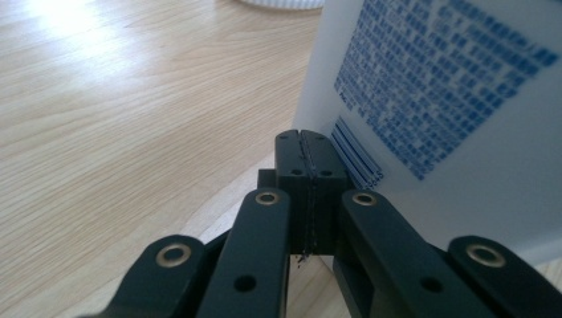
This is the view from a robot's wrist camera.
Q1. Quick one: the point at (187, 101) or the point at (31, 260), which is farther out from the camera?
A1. point at (187, 101)

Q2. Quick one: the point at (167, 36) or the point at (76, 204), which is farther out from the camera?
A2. point at (167, 36)

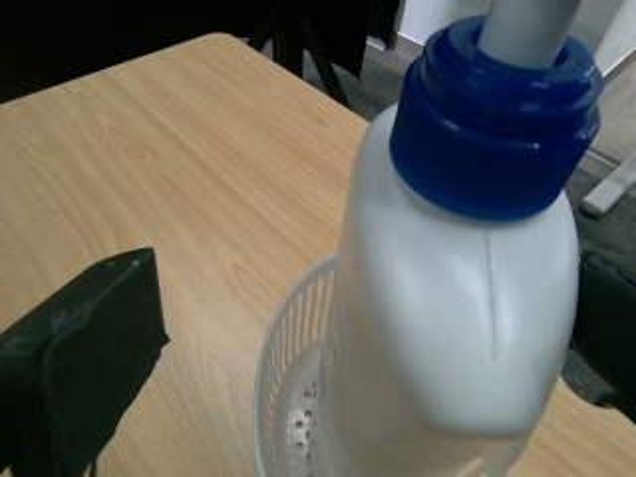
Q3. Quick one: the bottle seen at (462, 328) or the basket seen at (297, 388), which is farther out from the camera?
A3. basket

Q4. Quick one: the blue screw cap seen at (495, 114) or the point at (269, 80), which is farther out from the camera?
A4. point at (269, 80)

